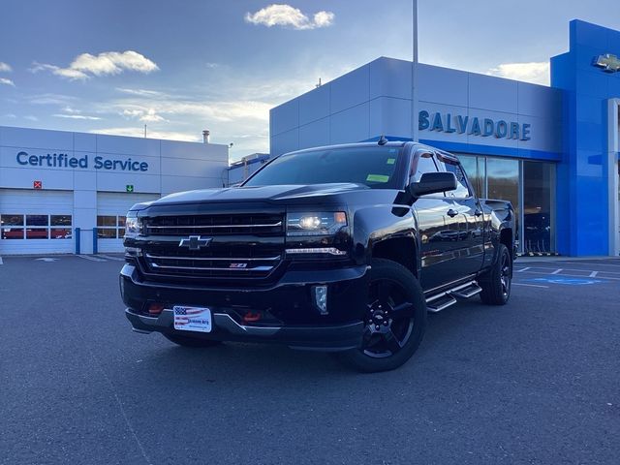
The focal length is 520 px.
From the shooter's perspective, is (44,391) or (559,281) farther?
(559,281)

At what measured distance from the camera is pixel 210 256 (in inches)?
150

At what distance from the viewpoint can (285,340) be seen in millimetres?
3600

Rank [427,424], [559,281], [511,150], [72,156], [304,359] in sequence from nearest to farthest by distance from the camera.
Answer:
[427,424] < [304,359] < [559,281] < [511,150] < [72,156]

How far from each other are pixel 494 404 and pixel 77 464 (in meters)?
2.66

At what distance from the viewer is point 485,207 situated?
7.12 metres

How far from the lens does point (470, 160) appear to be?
20.5 m

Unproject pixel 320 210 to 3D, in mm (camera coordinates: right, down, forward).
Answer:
(72, -154, 3650)

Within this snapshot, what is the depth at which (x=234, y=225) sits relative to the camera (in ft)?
12.3

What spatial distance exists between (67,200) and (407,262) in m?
26.4

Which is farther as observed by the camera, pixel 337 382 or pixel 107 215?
pixel 107 215

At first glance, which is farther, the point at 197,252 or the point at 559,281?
the point at 559,281

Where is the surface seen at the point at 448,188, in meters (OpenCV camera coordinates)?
(1.23, -0.39, 4.60)

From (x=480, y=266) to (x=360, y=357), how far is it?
3166 mm

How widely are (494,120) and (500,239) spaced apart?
1406cm

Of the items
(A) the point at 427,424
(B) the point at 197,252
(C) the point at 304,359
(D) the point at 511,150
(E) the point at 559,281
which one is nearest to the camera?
(A) the point at 427,424

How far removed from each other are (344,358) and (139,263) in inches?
72.5

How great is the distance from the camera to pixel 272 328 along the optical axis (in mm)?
3590

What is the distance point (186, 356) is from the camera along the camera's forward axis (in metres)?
4.84

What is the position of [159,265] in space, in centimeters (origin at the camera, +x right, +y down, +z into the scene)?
(-120, 27, 411)

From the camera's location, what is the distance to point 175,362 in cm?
465

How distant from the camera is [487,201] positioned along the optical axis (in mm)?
7734

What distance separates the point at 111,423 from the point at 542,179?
75.6 feet
